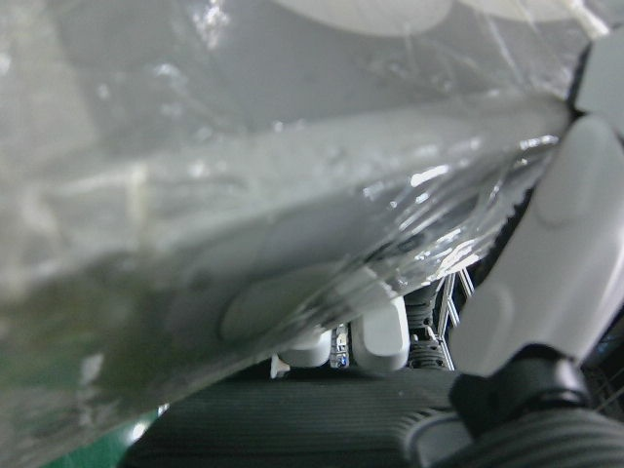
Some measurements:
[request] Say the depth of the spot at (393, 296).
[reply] about 14.0 cm
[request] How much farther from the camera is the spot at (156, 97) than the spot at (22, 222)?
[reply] about 2.4 cm
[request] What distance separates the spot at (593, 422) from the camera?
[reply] about 6.6 cm
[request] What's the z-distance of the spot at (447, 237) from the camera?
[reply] about 12.9 cm
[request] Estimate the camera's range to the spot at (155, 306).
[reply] about 8.7 cm
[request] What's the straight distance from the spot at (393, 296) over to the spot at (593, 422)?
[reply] about 7.6 cm
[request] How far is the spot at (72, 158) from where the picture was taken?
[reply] about 8.1 cm
